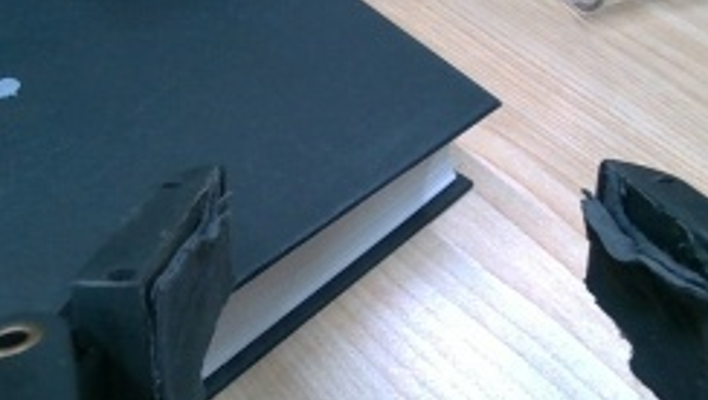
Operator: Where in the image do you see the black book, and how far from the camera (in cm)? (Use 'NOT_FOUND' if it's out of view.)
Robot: [39, 56], 15.2 cm
